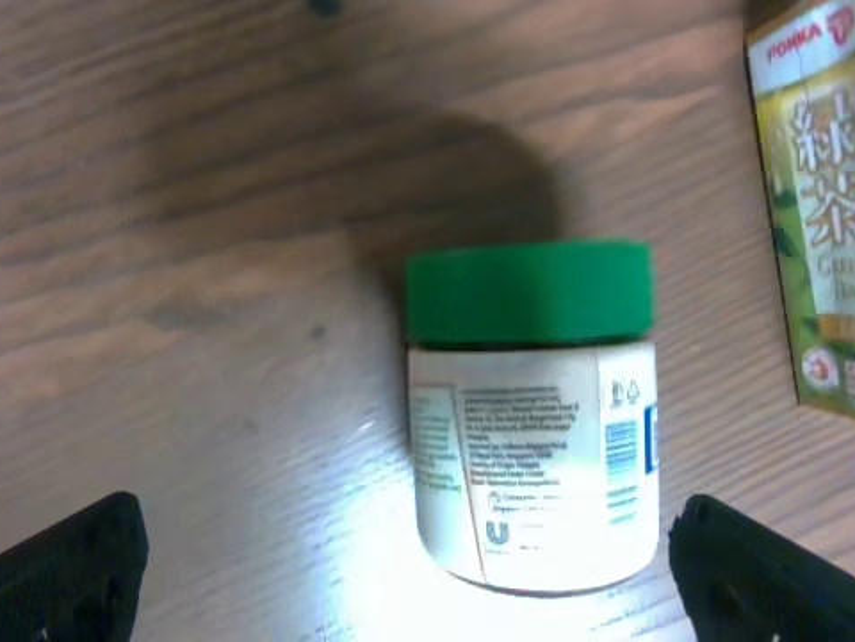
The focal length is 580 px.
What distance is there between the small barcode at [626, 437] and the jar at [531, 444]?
2.3cm.
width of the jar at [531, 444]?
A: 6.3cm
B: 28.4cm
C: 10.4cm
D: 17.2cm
A
